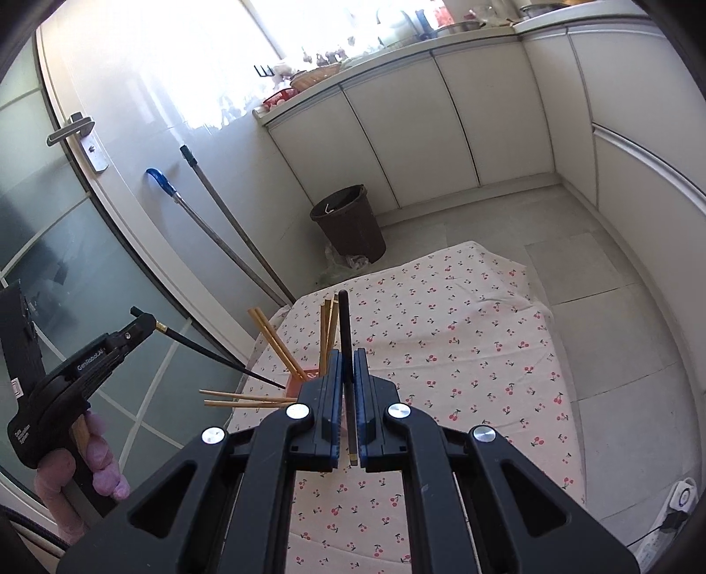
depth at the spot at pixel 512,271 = 48.5 cm.
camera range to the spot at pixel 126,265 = 40.3 cm.
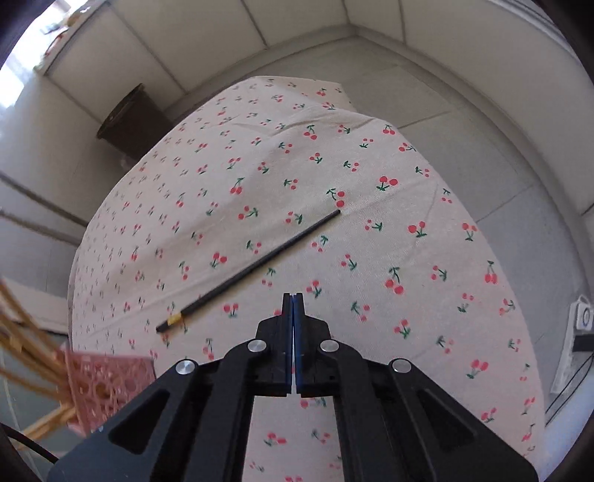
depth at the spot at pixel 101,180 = 61.9 cm.
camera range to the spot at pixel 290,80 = 26.9 cm.
